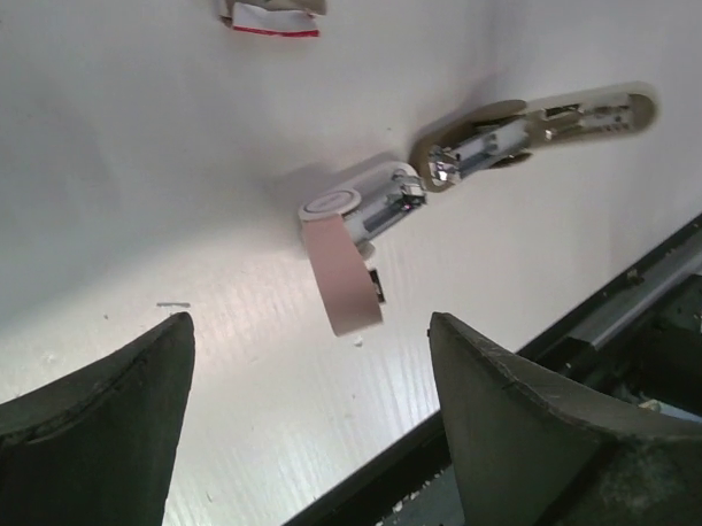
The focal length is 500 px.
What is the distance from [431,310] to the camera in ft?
0.884

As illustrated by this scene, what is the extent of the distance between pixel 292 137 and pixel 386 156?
5.1cm

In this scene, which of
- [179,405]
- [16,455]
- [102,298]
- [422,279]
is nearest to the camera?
[16,455]

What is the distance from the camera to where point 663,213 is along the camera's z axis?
41.4 cm

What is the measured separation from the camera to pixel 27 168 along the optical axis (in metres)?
0.145

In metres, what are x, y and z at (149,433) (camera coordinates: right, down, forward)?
(-0.045, 0.038, 0.107)

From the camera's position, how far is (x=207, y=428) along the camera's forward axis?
20.1 centimetres

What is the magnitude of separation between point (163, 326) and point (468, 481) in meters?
0.084

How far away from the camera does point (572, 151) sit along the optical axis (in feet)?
1.045

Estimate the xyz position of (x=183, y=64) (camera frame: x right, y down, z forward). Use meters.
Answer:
(-0.058, -0.068, 0.167)

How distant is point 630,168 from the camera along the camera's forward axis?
366mm

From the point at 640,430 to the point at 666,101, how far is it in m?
0.394

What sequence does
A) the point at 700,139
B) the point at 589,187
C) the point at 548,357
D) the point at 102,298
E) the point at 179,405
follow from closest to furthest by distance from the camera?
the point at 179,405 < the point at 102,298 < the point at 589,187 < the point at 548,357 < the point at 700,139

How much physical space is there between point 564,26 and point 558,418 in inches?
11.02

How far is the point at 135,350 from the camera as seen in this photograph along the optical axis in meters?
0.108

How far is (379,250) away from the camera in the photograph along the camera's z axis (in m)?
0.239

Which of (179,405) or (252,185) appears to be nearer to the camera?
(179,405)

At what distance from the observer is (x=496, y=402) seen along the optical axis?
0.317 feet

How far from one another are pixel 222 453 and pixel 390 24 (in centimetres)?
19.8

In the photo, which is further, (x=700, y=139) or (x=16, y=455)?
(x=700, y=139)

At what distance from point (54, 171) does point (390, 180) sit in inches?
5.19

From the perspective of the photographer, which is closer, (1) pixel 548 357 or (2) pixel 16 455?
(2) pixel 16 455

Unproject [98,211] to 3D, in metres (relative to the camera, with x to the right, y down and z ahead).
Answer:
(-0.084, -0.017, 0.160)
